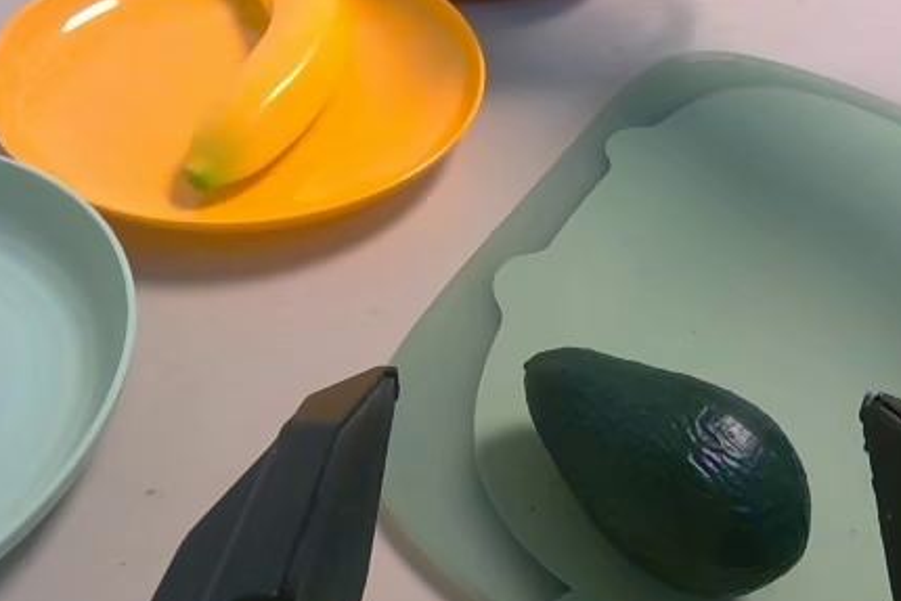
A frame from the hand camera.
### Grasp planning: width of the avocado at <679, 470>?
roughly 5 centimetres

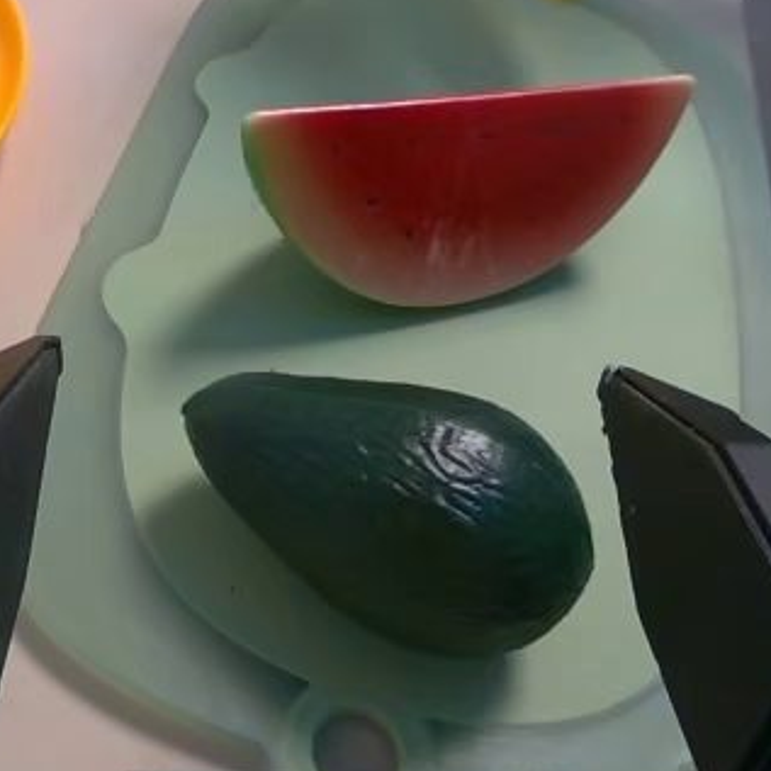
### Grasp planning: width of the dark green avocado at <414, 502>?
roughly 5 centimetres

